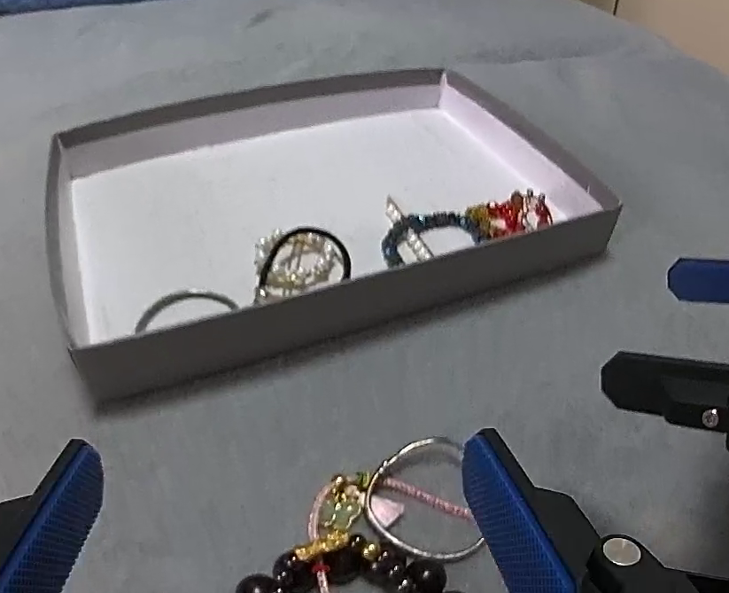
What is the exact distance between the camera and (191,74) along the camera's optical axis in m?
0.458

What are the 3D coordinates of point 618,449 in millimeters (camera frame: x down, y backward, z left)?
(65, -211, -112)

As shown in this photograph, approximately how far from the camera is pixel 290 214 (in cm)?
30.2

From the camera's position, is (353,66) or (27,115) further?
(353,66)

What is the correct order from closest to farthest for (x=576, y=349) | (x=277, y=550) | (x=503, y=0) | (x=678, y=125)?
(x=277, y=550) → (x=576, y=349) → (x=678, y=125) → (x=503, y=0)

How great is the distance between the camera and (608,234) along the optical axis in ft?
0.973

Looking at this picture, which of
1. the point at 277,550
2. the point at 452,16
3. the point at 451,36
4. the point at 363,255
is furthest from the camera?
the point at 452,16

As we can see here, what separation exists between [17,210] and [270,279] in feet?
0.594

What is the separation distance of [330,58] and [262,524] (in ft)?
1.497

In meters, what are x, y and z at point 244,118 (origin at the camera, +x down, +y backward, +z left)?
(-0.121, -0.347, 0.079)

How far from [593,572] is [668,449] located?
171 mm

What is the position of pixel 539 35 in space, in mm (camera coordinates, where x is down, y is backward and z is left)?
(-353, -660, -250)

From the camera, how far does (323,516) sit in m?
0.180

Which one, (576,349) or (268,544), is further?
(576,349)

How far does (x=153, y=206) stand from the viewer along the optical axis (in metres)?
0.297

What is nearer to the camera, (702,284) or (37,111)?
(702,284)

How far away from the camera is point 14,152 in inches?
13.48

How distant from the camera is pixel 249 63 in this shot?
0.481 m

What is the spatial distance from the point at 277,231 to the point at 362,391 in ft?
0.332

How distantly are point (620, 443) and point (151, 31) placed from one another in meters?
0.622

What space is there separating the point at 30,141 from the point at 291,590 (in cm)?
37.7

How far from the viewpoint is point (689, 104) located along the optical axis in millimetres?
546

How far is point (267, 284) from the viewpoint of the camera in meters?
0.259
